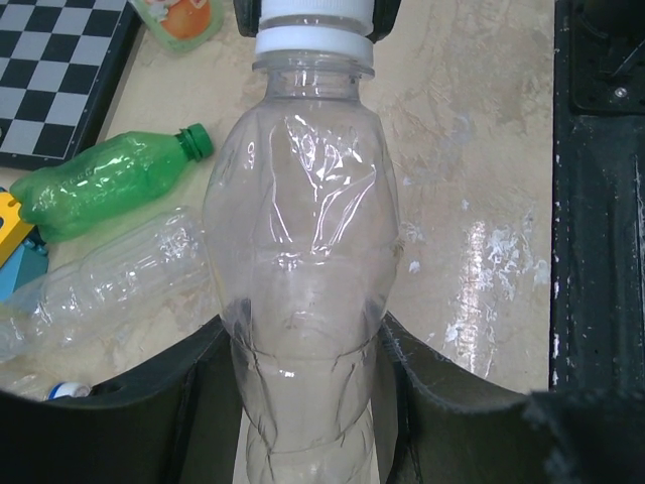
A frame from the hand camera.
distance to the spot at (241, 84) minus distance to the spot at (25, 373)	7.4 cm
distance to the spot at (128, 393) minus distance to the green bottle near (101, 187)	-25.0 cm
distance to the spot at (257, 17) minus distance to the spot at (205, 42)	-31.8 cm
